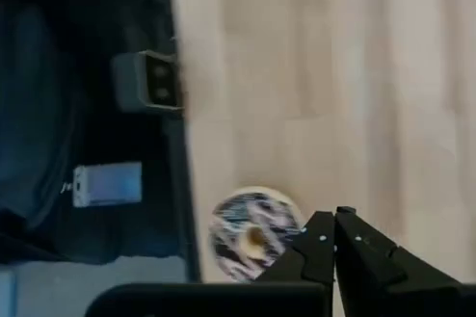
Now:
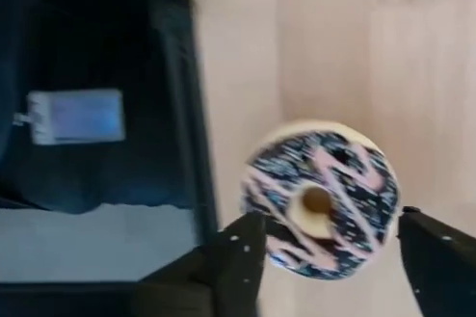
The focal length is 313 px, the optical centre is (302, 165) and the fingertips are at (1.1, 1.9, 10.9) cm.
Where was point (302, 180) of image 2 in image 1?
[244, 222]
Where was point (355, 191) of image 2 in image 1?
[273, 227]
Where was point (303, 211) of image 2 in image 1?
[245, 242]
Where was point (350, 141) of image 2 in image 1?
[270, 197]
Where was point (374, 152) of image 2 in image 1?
[285, 204]
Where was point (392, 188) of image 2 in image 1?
[295, 225]
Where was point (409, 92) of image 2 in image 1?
[310, 169]
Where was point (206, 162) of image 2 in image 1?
[191, 215]
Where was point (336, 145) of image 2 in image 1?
[262, 200]
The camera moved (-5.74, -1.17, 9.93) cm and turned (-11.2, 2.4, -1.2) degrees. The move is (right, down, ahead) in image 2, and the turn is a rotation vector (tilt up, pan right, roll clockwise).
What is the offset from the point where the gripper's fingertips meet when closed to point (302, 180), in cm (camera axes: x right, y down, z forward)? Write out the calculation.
In image 1: (244, 222)
Lens distortion: small
With the camera's turn undone = (244, 222) rotated by (11.2, -2.4, 1.2) degrees = (231, 159)
Parallax in x = 231 - 302 = -71 px
Pixels from centre = 231 - 302 = -71 px
Depth = (focal length × move right - pixels from centre × move ahead) / parallax = (313 × (-5.74) - (-71) × 9.93) / (-71) = (-1796.62 - (-705.03)) / (-71) = -1091.59 / (-71) = 15.4 cm
Right of the camera = (x - centre x) × depth / focal length = (302 - 302) × 15.4 / 313 = 0.0 cm
Down from the camera = (y - centre y) × depth / focal length = (180 - 165) × 15.4 / 313 = 0.7 cm
Offset = (right, down, depth) - fingertips = (0.0, 0.7, 15.4) - (1.1, 1.9, 10.9) = (-1.1, -1.2, 4.5) cm
Between the fingers? no
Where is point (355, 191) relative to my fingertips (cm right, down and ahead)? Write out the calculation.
In image 1: (273, 227)
Lens distortion: small
With the camera's turn undone = (273, 227) rotated by (11.2, -2.4, 1.2) degrees = (260, 164)
Parallax in x = 260 - 355 = -95 px
Pixels from centre = 260 - 302 = -42 px
Depth = (focal length × move right - pixels from centre × move ahead) / parallax = (313 × (-5.74) - (-42) × 9.93) / (-95) = (-1796.62 - (-417.06)) / (-95) = -1379.56 / (-95) = 14.5 cm
Right of the camera = (x - centre x) × depth / focal length = (355 - 302) × 14.5 / 313 = 2.5 cm
Down from the camera = (y - centre y) × depth / focal length = (191 - 165) × 14.5 / 313 = 1.2 cm
Offset = (right, down, depth) - fingertips = (2.5, 1.2, 14.5) - (1.1, 1.9, 10.9) = (1.4, -0.7, 3.6) cm
Between the fingers? no
